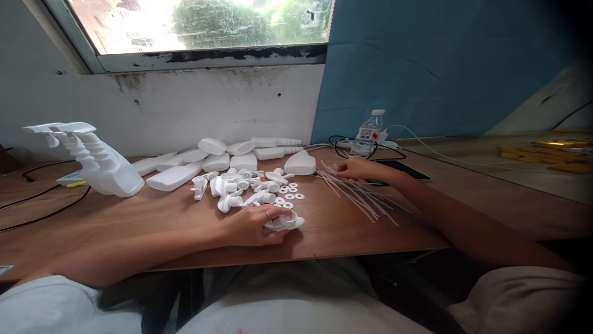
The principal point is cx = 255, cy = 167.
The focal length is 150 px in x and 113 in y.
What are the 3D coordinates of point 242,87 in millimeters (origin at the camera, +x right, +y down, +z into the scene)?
(-52, -410, 567)

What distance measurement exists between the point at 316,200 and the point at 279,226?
14.5cm

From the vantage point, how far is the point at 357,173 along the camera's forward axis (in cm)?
31.7

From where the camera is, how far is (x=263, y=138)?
0.626m

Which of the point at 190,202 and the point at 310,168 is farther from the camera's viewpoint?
the point at 310,168

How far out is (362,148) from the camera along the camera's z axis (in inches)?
20.94

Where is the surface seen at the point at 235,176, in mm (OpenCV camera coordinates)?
(-62, 34, 441)

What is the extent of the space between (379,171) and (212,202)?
1.269 feet

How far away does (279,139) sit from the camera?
2.047 feet

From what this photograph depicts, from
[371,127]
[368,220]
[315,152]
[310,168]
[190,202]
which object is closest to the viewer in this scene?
[368,220]

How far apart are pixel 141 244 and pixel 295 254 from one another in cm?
25.4

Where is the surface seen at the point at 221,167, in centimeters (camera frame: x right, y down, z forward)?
(-12.2, -0.2, 51.4)

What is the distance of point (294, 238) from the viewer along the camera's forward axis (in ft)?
0.895

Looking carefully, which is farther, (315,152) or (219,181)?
(315,152)

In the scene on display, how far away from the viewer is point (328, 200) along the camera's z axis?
36.3 centimetres

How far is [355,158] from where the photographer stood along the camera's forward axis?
1.143ft

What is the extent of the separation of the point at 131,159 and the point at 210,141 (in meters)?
0.466

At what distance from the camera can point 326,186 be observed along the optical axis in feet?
1.350

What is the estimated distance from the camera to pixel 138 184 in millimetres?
468

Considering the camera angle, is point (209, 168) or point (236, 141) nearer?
point (209, 168)

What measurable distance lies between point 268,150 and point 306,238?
39.7 centimetres

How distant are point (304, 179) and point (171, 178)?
40.1cm

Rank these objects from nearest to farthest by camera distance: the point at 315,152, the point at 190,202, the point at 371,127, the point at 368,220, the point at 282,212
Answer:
the point at 282,212, the point at 368,220, the point at 190,202, the point at 371,127, the point at 315,152
